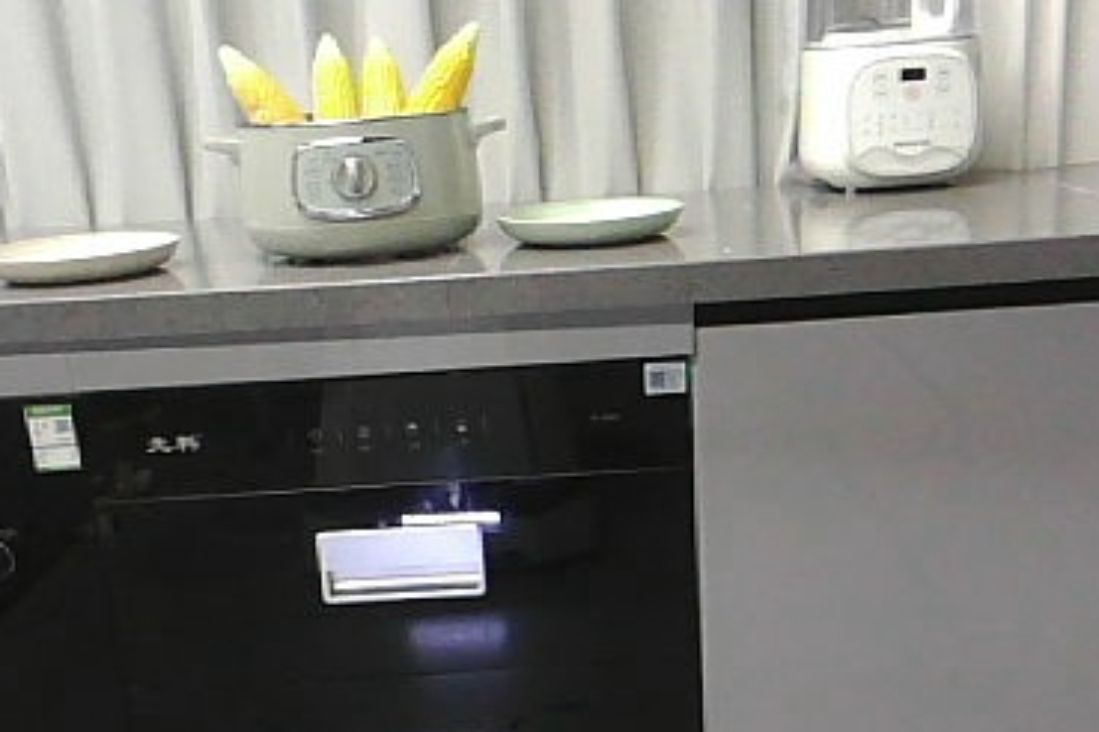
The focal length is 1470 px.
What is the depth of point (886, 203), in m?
1.671
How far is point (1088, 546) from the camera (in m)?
1.464
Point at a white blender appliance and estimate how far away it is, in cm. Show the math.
Location: (892, 66)
Opposite edges: (805, 47), (975, 47)
Size in the image = 975 - 805 = 170 px
True size ≈ 19.6 cm
Depth = focal length * true size / size in the image = 1470 * 19.6 / 170 = 169.5 cm
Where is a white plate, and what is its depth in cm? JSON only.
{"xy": [75, 254], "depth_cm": 150.5}
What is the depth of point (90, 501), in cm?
144.3
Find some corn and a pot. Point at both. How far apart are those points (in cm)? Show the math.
Corn: at (442, 90), depth ≈ 148.7 cm
Pot: at (355, 185), depth ≈ 141.7 cm
Gap in the image plane ≈ 13.7 cm
Depth gap = 148.7 - 141.7 = 7.0 cm
Total distance = sqrt(gap in the image plane^2 + depth gap^2) = sqrt(13.7^2 + 7.0^2) = 15.4 cm
